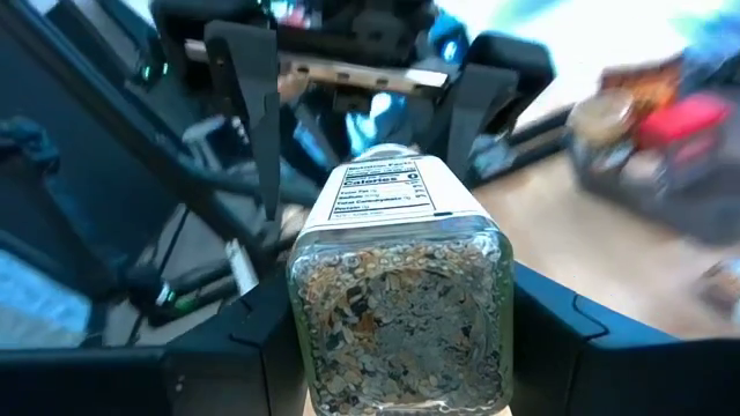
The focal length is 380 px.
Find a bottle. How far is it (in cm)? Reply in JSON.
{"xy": [401, 260], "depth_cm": 7.3}
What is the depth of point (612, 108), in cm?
41.8
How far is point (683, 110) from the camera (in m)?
0.402
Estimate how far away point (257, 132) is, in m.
0.158
